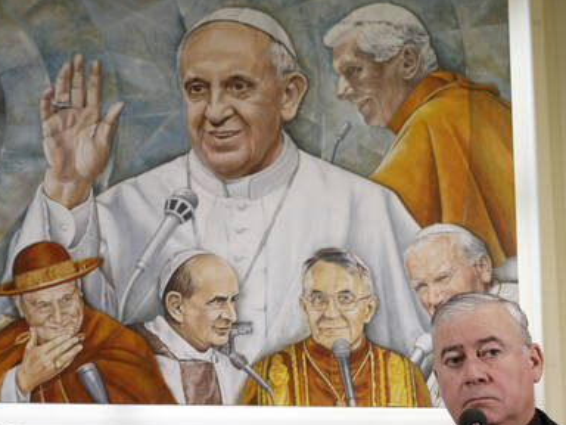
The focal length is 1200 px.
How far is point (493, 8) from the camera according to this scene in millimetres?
4216

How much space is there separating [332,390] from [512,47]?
132cm

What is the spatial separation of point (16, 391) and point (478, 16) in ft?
6.59

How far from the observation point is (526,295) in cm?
394

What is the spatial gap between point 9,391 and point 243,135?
1163mm

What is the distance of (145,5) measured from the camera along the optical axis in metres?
4.21

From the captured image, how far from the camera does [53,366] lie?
12.7 ft

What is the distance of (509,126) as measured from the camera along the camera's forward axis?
410 cm

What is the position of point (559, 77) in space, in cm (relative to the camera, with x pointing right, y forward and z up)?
(93, 420, 46)

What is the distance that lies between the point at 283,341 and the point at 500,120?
3.43 feet

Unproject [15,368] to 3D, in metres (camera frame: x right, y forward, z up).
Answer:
(-0.88, 3.86, -0.51)

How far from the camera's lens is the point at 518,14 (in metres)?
4.22

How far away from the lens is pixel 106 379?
386 centimetres

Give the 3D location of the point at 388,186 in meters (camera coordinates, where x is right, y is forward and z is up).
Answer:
(0.35, 4.03, 0.08)

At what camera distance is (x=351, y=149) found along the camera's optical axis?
4.08 metres

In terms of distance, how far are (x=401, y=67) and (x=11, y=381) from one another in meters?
1.69

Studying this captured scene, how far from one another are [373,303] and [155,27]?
1.22 metres

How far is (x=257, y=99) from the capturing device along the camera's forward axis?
4112 mm
